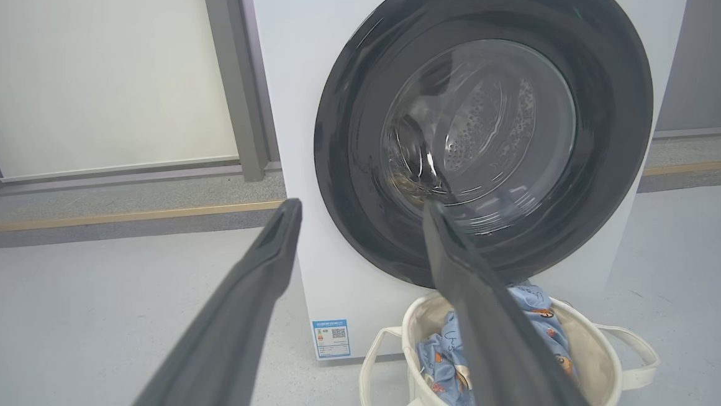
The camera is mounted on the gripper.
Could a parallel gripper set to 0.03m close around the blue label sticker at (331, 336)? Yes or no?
no

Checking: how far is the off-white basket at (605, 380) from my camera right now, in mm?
409mm

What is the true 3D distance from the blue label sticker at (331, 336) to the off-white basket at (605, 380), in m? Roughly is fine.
0.44m

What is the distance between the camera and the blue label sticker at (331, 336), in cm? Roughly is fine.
58cm

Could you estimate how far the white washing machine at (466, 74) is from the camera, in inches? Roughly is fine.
17in

